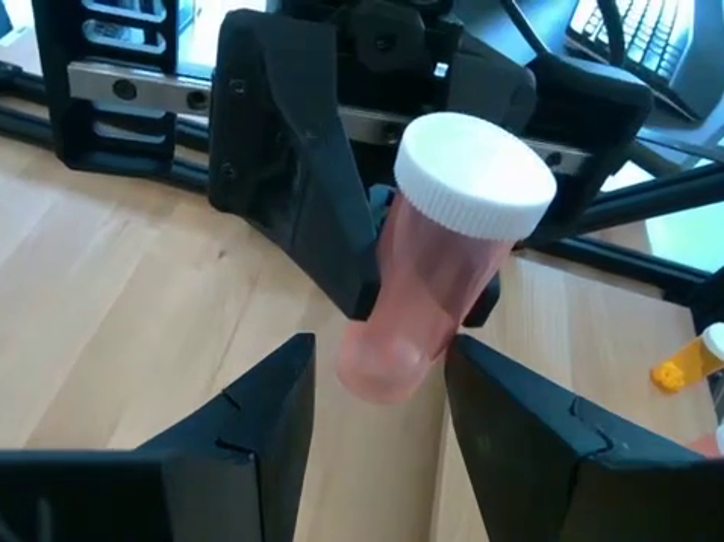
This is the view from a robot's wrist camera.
For the small medicine bottle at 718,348 to line up with the gripper, a person would need to move it in this view to the left.
Against the small medicine bottle, in depth from the camera, the white cap at 476,182 is closer.
Which way the small medicine bottle moves to reach the white cap at 476,182, left or right in the image: left.
For the white cap at 476,182 versus the small medicine bottle in the camera frame, the vertical direction is up.
